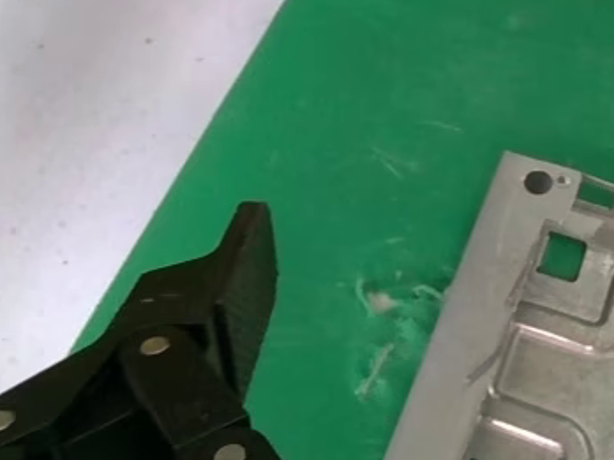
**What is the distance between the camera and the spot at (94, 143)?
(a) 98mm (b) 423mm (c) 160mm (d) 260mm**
b

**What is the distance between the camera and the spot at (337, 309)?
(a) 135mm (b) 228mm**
b

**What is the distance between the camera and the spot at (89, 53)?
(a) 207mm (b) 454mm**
b

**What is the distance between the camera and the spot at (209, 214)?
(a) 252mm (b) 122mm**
a

